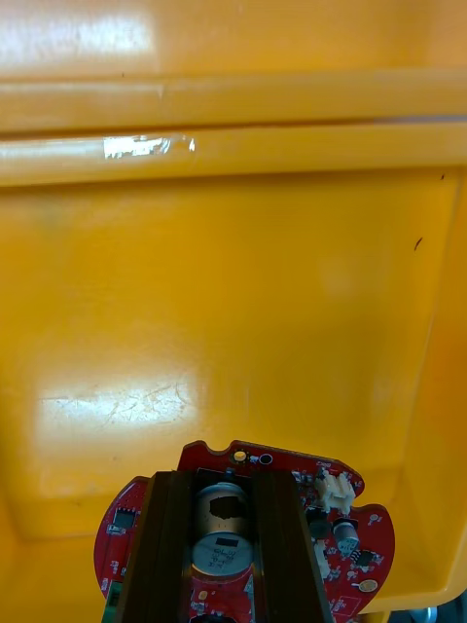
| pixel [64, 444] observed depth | 26.0cm |
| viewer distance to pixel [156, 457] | 27.0cm |
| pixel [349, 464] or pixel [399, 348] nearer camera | pixel [399, 348] |
